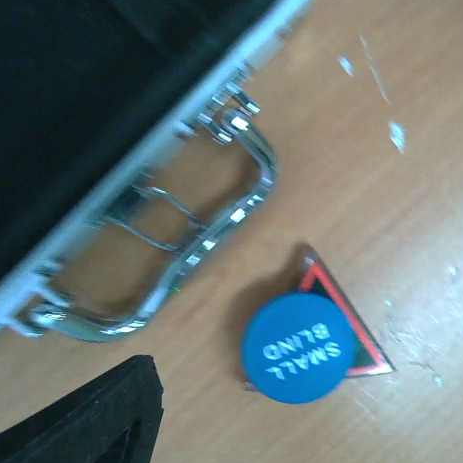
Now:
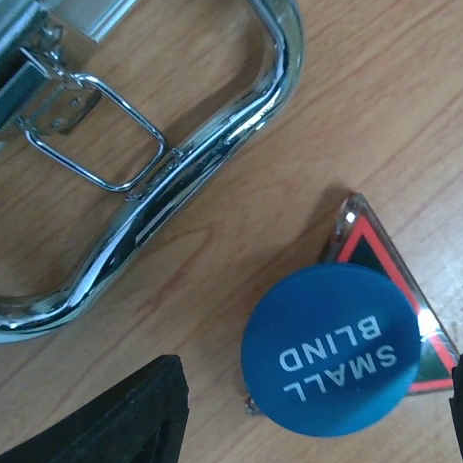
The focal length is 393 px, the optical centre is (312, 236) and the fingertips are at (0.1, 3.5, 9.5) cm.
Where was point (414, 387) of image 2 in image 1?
[352, 372]
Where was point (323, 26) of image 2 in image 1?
[289, 150]
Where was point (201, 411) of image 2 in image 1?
[214, 392]
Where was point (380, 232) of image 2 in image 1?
[326, 273]
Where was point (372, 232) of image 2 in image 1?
[321, 273]
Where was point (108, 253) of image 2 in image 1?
[163, 288]
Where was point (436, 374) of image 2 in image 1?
[366, 363]
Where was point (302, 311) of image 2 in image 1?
[278, 321]
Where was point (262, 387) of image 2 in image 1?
[253, 369]
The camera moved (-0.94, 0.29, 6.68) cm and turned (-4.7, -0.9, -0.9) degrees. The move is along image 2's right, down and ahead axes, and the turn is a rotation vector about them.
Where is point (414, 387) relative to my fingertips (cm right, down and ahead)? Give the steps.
Same point in image 1: (352, 372)
Lens distortion: small
Without the rotation = (352, 372) rotated by (4.7, 0.9, 0.9) degrees = (355, 338)
Shift in x = 355 - 414 = -59 px
Pixels from centre = 355 - 312 = 43 px
Depth = (focal length * move right - pixels from centre * move ahead) / shift = (393 * (-0.94) - 43 * 6.68) / (-59) = (-369.42 - 287.24) / (-59) = -656.66 / (-59) = 11.1 cm
Right of the camera = (x - centre x) * depth / focal length = (414 - 312) * 11.1 / 393 = 2.9 cm
Down from the camera = (y - centre y) * depth / focal length = (387 - 236) * 11.1 / 393 = 4.3 cm
Offset = (right, down, depth) - fingertips = (2.9, 4.3, 11.1) - (0.1, 3.5, 9.5) = (2.8, 0.8, 1.6) cm
Would the fingertips close on that exact spot? maybe
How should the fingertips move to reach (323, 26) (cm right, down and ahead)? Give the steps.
Same point in image 1: (289, 150)
Lens distortion: small
Without the rotation = (289, 150) rotated by (4.7, 0.9, 0.9) degrees = (296, 115)
Shift in y = 115 - 26 = 89 px
Pixels from centre = 115 - 236 = -121 px
Depth = (focal length * move down - pixels from centre * move ahead) / shift = (393 * 0.29 - (-121) * 6.68) / 89 = (113.97 - (-808.28)) / 89 = 922.25 / 89 = 10.4 cm
Right of the camera = (x - centre x) * depth / focal length = (323 - 312) * 10.4 / 393 = 0.3 cm
Down from the camera = (y - centre y) * depth / focal length = (26 - 236) * 10.4 / 393 = -5.6 cm
Offset = (right, down, depth) - fingertips = (0.3, -5.6, 10.4) - (0.1, 3.5, 9.5) = (0.2, -9.1, 0.9) cm
Would the fingertips close on that exact spot? no
